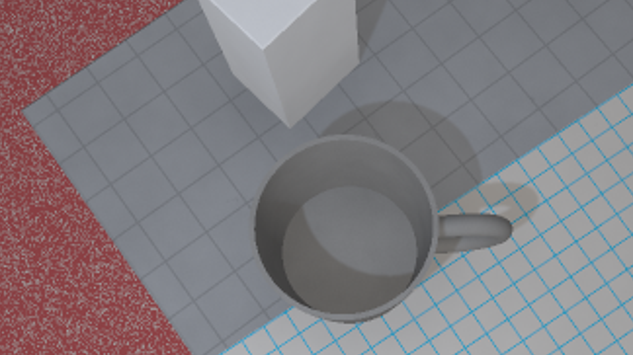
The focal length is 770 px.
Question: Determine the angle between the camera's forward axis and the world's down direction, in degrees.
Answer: 16 degrees

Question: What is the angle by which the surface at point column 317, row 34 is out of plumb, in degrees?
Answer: 0 degrees

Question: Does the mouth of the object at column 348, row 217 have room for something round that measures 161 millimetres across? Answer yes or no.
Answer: no

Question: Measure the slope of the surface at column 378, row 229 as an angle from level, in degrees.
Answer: 0 degrees

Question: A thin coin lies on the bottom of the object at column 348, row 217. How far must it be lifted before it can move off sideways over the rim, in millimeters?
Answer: 63 millimetres

